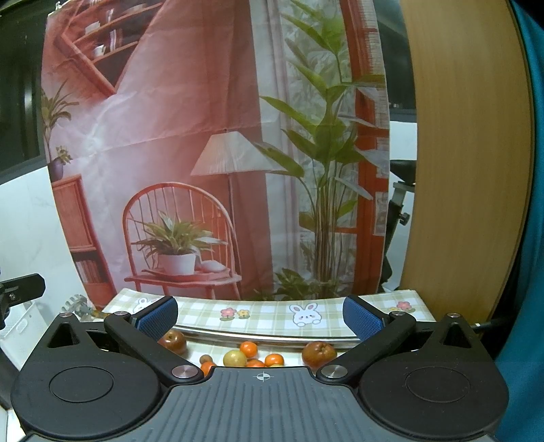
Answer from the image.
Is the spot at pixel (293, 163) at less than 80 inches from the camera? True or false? True
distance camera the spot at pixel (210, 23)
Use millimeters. Maybe 585 millimeters.
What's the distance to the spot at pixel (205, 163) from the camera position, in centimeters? Around 80.7 centimeters.
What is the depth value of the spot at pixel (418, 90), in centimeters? It's roughly 53.3 centimeters from the lens.
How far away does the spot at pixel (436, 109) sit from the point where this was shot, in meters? It's roughly 0.501 meters from the lens.
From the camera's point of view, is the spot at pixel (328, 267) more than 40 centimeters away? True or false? True
